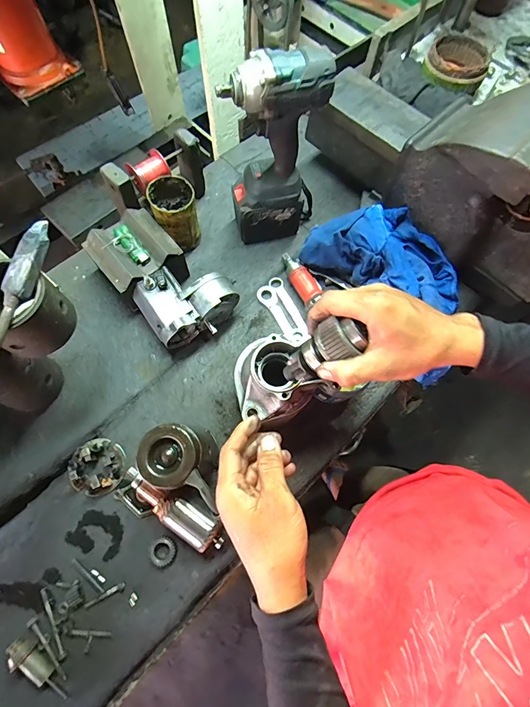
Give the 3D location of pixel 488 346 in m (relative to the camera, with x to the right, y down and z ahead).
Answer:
(0.192, -0.007, 0.296)

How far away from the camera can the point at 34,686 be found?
0.451 meters

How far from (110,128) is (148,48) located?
0.509 m

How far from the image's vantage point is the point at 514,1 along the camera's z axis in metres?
0.915

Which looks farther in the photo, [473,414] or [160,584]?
[473,414]

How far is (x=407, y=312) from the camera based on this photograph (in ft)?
0.963

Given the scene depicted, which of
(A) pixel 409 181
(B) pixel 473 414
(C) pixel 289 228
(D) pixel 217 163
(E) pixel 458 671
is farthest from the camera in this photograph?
(B) pixel 473 414

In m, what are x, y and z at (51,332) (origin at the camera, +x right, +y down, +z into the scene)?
(-0.243, -0.025, 0.404)

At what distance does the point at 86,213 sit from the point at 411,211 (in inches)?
30.41

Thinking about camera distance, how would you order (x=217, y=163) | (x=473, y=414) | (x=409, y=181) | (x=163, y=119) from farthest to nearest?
(x=473, y=414)
(x=163, y=119)
(x=217, y=163)
(x=409, y=181)

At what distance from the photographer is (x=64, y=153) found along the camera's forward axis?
4.184ft

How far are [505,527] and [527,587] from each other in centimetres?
5.2

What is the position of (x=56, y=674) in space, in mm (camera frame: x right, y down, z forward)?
(-264, 407, 462)

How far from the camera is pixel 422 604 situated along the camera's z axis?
0.897 feet

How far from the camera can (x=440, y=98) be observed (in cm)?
73.0

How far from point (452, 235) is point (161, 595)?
0.701 meters

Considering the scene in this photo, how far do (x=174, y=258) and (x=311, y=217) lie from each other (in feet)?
0.982

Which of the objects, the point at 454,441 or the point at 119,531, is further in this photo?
the point at 454,441

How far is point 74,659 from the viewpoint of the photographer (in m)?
0.472

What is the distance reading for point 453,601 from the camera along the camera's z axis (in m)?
0.249

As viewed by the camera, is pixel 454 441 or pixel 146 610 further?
pixel 454 441

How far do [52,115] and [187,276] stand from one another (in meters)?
2.152

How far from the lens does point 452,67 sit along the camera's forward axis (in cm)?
72.4
